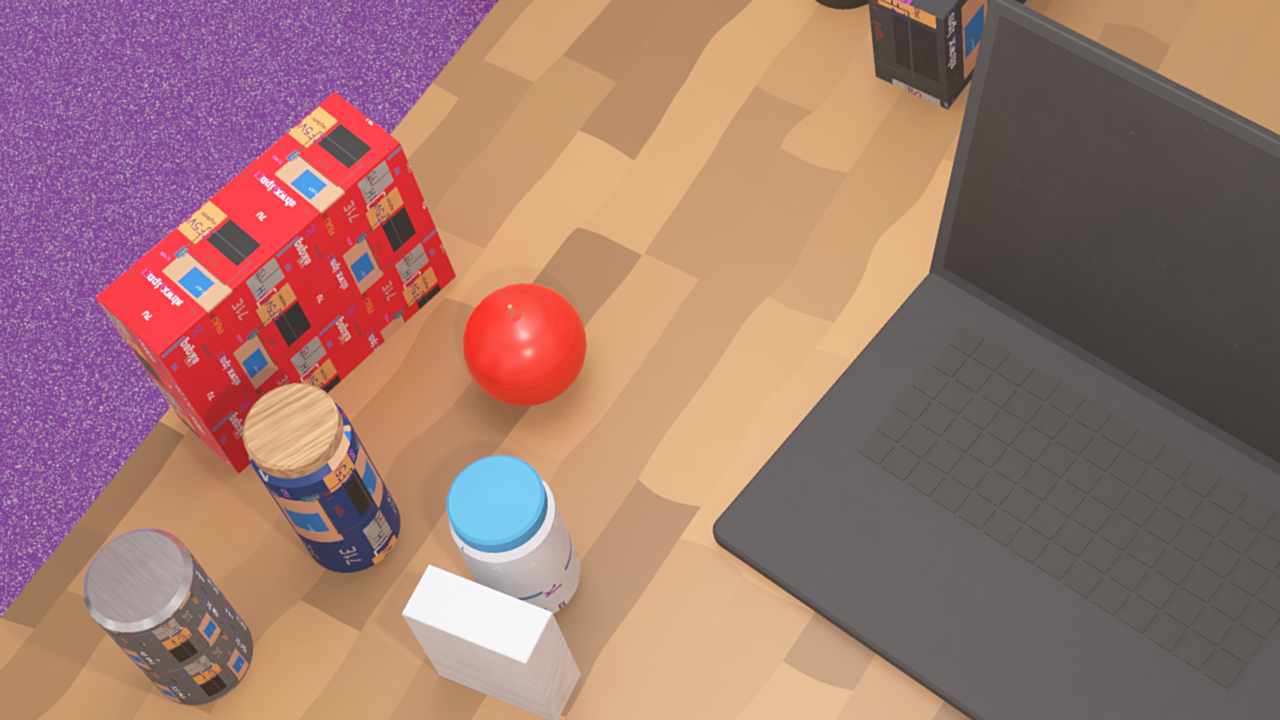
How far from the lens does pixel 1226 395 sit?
1265mm

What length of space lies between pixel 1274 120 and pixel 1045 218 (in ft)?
0.744

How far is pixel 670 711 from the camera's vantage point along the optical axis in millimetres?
1266

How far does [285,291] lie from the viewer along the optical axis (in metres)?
1.321

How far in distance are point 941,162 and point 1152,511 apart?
298 millimetres

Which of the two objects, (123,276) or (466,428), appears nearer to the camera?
(123,276)

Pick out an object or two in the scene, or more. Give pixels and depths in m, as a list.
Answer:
- box (492, 643): 1.203 m
- jar (513, 532): 1.218 m

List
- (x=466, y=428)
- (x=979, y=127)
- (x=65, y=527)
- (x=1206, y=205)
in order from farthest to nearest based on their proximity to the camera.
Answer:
(x=65, y=527) → (x=466, y=428) → (x=979, y=127) → (x=1206, y=205)

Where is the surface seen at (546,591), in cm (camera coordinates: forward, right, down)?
(127.8, -5.6, 13.9)

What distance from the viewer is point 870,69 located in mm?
1487

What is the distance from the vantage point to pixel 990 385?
52.37 inches

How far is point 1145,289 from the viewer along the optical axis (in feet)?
4.153

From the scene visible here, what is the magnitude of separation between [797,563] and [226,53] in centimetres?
175.8

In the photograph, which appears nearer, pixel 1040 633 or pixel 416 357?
pixel 1040 633

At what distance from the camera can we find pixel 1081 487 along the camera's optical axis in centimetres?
128.5

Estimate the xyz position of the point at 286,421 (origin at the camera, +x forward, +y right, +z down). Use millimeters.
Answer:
(1241, -206, 36)

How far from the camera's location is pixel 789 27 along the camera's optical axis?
4.977ft

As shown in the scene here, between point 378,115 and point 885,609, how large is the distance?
1620 mm
